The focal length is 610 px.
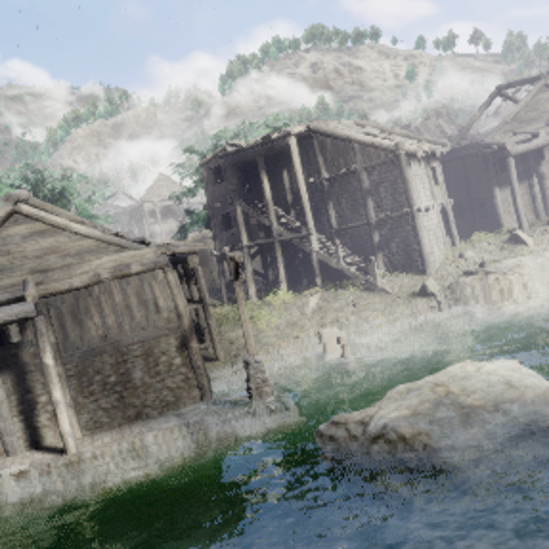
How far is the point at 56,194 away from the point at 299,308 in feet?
57.6

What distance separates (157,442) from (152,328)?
4.60 m

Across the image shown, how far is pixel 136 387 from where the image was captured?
21.7 m

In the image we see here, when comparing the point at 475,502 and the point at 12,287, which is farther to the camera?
the point at 12,287

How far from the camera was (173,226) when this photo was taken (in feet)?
255

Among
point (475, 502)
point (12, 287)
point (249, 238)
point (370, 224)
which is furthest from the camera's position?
point (249, 238)

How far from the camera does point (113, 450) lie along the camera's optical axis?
18509 millimetres

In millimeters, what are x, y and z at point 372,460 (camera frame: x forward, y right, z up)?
(13824, 2186, -4259)

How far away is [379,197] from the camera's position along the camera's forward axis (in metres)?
33.7

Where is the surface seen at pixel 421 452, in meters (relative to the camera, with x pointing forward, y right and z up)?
(13.24, 3.15, -3.89)

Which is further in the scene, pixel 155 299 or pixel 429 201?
pixel 429 201

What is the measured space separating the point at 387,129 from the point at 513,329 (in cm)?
1746

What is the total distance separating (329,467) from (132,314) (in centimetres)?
955

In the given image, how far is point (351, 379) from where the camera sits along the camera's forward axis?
22943mm

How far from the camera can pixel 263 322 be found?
3120 centimetres

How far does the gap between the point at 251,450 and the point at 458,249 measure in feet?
70.6

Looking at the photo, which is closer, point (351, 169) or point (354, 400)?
point (354, 400)

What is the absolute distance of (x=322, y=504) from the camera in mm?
13891

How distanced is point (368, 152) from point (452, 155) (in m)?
10.7

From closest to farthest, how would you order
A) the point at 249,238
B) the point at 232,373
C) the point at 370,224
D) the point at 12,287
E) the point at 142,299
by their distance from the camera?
the point at 12,287
the point at 142,299
the point at 232,373
the point at 370,224
the point at 249,238

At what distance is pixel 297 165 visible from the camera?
1335 inches

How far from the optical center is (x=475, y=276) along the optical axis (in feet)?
98.8

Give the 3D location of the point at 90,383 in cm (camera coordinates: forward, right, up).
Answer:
(2116, -660, -393)
